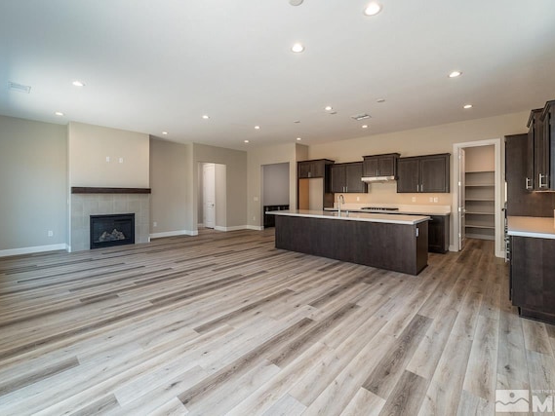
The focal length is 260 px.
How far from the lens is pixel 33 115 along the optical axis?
17.6ft

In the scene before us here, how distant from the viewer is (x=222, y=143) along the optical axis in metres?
8.28

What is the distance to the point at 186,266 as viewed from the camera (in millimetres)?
4569

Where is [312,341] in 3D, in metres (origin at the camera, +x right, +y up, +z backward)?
(0.30, -1.13, -2.23)

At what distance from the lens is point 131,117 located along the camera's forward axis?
215 inches

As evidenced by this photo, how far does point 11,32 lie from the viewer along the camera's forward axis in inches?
102

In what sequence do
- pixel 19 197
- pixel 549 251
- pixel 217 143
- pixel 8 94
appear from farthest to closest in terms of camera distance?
pixel 217 143, pixel 19 197, pixel 8 94, pixel 549 251

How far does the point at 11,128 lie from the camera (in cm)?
546

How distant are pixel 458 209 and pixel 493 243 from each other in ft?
6.29

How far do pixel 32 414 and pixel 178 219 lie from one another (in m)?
7.02

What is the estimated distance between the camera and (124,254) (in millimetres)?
5533

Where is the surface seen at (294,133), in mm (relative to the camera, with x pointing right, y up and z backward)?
(438, 1962, -6988)

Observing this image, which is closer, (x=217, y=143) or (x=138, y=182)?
(x=138, y=182)

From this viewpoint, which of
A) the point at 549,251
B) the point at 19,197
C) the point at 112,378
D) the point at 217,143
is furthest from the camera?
the point at 217,143

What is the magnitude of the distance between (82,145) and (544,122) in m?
7.88

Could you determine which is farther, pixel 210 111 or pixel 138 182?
pixel 138 182

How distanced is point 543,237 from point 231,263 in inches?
162

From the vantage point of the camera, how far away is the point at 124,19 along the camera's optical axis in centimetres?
240

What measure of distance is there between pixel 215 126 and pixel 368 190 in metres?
4.33

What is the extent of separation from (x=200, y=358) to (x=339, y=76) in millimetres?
3623

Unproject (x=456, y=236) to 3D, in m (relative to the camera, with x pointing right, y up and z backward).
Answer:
(3.95, -0.62, -5.80)

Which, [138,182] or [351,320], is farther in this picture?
[138,182]

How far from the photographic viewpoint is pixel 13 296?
3.25 meters
